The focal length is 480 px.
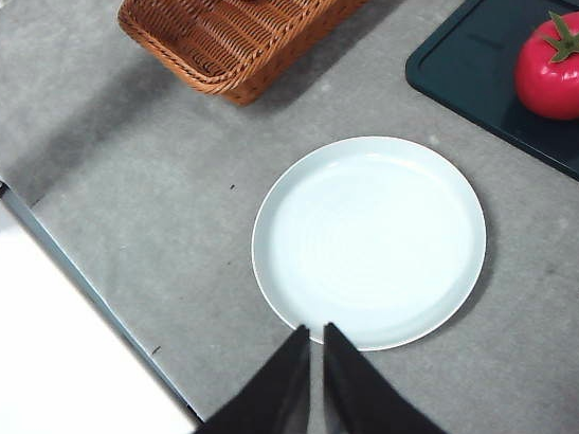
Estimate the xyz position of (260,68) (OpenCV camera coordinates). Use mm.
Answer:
(-26, -135, 437)

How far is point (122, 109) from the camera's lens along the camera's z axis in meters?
0.537

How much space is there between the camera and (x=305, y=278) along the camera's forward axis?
0.388 m

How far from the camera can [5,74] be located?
61.9cm

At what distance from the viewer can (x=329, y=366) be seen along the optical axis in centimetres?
9.8

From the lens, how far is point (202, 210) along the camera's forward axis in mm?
450

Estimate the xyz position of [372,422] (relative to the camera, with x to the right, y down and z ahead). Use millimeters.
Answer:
(13, 33, 75)

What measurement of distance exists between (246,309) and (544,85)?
292 millimetres

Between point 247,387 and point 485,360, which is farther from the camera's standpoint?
point 485,360

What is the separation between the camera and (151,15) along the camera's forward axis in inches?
20.85

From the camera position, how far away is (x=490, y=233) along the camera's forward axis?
1.206 feet

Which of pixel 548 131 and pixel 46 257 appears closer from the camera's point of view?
pixel 548 131

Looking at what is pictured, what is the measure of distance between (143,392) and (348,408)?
0.347m

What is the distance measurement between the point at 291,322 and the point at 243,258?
8.0 cm

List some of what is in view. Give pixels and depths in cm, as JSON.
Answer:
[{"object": "shallow grey-white plate", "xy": [286, 291], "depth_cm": 38.4}, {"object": "brown wicker basket", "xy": [222, 47], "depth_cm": 52.9}, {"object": "tomato", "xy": [570, 65], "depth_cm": 34.3}, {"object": "flat black tray", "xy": [475, 68], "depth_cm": 43.5}]

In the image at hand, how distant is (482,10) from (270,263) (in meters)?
0.323

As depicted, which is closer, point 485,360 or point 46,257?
point 485,360

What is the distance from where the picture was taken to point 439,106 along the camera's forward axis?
1.418 ft
